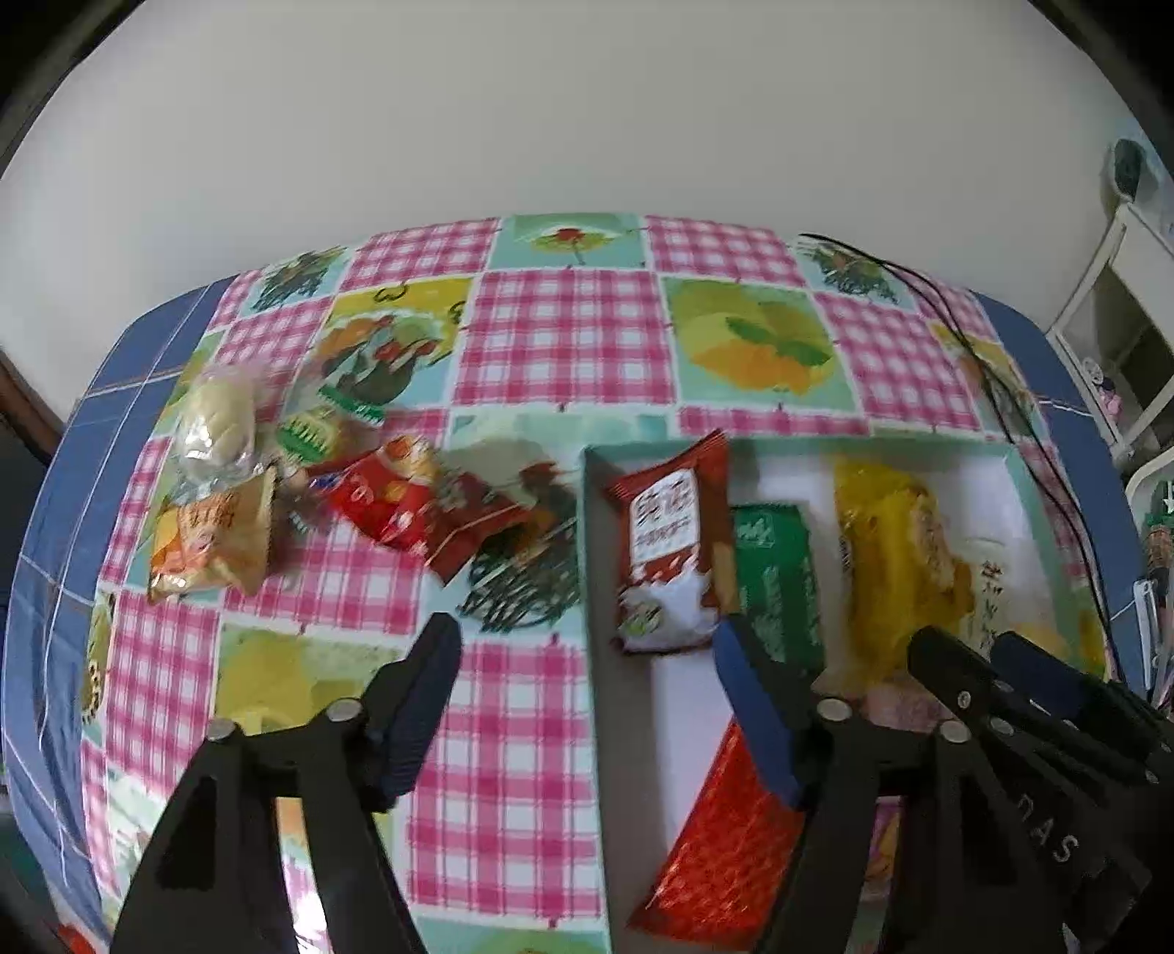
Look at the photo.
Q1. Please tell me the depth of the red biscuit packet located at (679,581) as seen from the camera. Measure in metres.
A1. about 0.15 metres

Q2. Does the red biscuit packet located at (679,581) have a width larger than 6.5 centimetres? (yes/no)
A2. no

